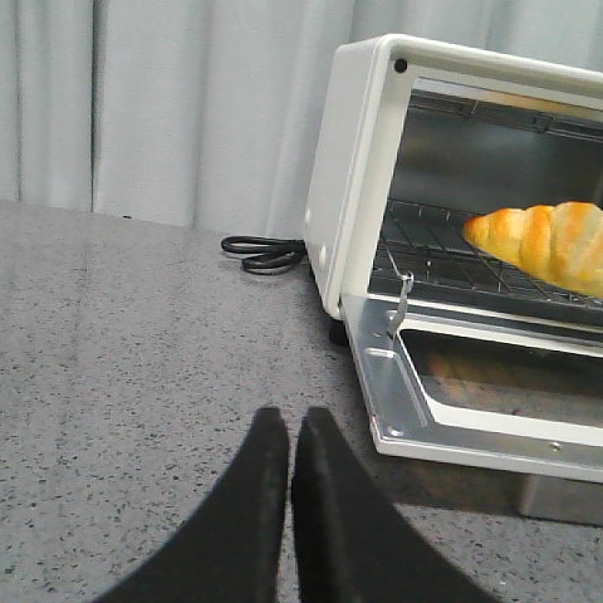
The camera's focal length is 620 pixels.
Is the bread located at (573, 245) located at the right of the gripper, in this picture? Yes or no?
Yes
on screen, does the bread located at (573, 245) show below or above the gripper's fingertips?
Above
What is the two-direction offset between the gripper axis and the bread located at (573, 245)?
Right: 17.1 centimetres; down: 4.2 centimetres
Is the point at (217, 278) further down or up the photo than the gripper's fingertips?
Up
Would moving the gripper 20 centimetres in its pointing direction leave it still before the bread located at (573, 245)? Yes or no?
Yes
